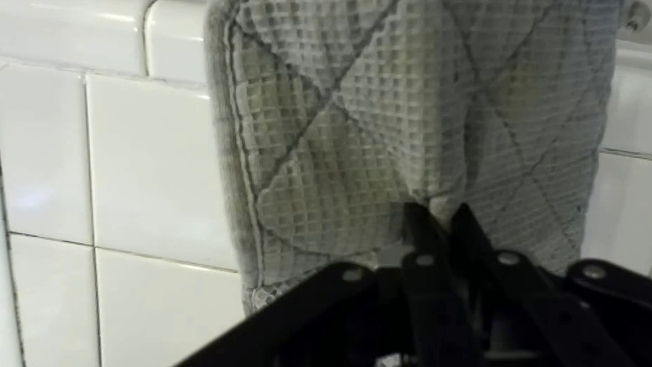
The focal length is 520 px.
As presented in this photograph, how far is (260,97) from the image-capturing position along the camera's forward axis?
6.09 inches

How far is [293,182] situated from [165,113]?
158 mm

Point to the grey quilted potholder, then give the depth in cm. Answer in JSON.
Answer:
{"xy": [415, 102], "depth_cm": 15.5}

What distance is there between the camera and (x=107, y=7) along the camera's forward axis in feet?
0.950

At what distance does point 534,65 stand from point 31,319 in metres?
0.358

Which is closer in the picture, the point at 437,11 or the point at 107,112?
the point at 437,11

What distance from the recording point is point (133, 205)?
0.320 m

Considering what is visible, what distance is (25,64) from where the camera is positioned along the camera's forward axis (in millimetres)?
304

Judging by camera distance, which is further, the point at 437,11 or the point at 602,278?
the point at 437,11

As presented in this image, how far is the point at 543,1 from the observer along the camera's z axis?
0.153m

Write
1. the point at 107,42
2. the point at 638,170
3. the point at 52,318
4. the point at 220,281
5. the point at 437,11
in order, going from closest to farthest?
the point at 437,11 < the point at 638,170 < the point at 107,42 < the point at 220,281 < the point at 52,318

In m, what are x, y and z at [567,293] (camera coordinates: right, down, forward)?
(0.054, 0.025, 0.114)

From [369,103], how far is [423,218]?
0.039 m

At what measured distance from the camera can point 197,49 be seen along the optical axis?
0.936 feet

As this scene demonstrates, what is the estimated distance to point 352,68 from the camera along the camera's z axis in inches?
6.05

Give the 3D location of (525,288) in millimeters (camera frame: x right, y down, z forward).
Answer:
(44, 23, 113)

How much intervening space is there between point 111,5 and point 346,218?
20.1 centimetres

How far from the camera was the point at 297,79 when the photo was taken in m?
0.155
